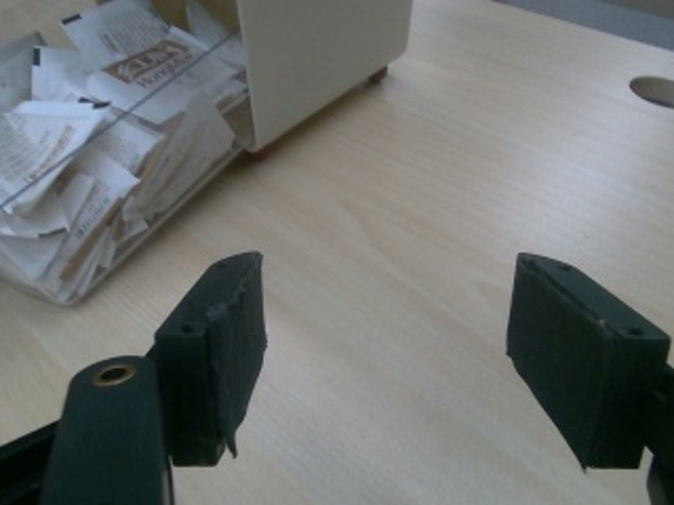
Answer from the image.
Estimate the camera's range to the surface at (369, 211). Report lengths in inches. about 9.6 in
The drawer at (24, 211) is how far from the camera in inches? about 7.0 in
